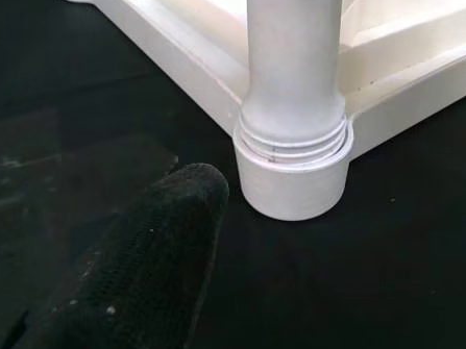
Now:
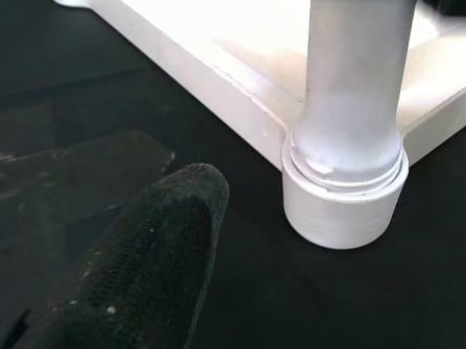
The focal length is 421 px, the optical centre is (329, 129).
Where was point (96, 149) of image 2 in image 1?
[100, 154]
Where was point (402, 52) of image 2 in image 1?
moved
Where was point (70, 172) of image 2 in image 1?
[74, 176]
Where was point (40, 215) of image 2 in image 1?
[43, 219]
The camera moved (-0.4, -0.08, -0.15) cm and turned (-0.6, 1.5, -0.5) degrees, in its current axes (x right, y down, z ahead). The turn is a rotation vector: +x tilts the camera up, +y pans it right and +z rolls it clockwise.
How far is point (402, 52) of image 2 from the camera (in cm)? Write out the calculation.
Same point in image 1: it moved, so can't triangulate
Depth ~ 13.0 cm
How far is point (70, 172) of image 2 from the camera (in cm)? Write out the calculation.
Same point in image 1: (74, 176)
Lens distortion: small
Corrected for the turn = (74, 176) rotated by (0.6, -1.5, 0.5) degrees = (59, 170)
Parallax in x = 59 - 70 = -11 px
Pixels from centre = 59 - 329 = -270 px
Depth = (focal length * move right - pixels from centre * move ahead) / parallax = (421 * (-0.4) - (-270) * (-0.15)) / (-11) = (-168.4 - 40.5) / (-11) = -208.9 / (-11) = 19.0 cm
